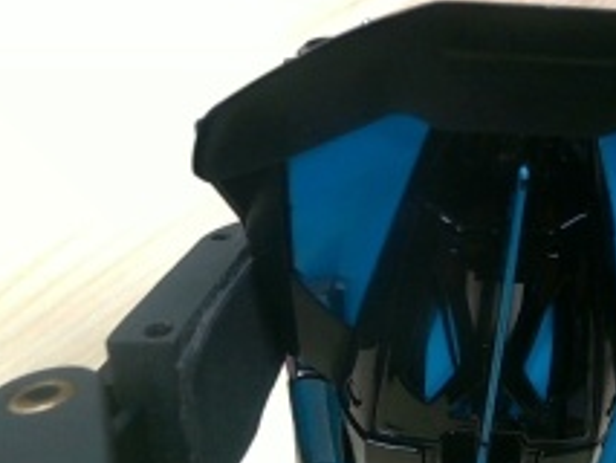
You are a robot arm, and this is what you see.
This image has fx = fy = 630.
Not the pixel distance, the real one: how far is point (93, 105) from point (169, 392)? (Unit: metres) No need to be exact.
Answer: A straight line from point (93, 105) to point (169, 392) would be 0.25 metres long.
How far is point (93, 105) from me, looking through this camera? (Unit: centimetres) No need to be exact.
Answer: Relative to the camera, point (93, 105) sits at a depth of 29 centimetres.
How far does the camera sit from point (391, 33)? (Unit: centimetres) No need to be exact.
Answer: The z-distance from the camera to point (391, 33) is 6 centimetres.
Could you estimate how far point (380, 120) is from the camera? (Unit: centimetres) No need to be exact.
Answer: Along the camera's viewing axis, point (380, 120) is 7 centimetres out.
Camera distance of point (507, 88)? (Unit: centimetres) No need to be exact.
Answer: The camera sees point (507, 88) at a depth of 6 centimetres.
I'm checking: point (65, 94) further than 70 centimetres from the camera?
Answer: no
